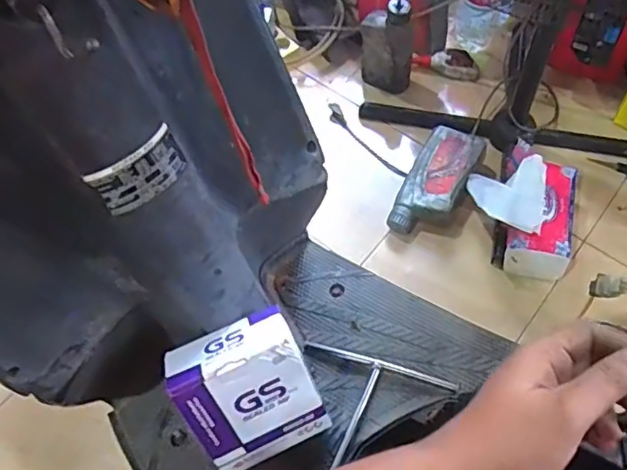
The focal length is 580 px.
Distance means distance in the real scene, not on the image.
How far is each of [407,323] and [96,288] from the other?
0.356m

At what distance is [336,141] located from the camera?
3.654 feet

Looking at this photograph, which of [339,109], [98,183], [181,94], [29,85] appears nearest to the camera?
[29,85]

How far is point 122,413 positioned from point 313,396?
0.270 meters

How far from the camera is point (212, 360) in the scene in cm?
58.2

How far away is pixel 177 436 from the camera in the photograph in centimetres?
69.4

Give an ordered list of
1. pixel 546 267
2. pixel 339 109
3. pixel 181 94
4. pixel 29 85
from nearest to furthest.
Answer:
pixel 29 85, pixel 181 94, pixel 546 267, pixel 339 109

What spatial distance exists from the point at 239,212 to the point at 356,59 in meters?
0.769

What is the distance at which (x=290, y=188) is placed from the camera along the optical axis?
65.6 cm

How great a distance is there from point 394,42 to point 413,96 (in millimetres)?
170

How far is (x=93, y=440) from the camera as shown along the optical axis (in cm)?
90.0

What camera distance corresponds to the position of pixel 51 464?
2.984ft

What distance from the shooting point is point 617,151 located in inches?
43.33

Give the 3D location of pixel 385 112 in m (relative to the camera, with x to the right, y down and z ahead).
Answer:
(0.153, -0.257, 1.201)

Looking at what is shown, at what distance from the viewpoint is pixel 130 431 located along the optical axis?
0.726 m

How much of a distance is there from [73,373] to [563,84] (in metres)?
1.094

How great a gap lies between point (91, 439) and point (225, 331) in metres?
0.421

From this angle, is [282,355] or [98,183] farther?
[282,355]

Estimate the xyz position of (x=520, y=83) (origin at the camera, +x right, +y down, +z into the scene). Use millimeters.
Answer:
(376, -276, 1013)

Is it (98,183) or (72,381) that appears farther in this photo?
(72,381)

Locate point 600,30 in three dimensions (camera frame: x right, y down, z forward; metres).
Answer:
(0.585, -0.419, 1.118)

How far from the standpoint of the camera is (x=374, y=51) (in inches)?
45.53

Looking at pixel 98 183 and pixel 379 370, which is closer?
pixel 98 183
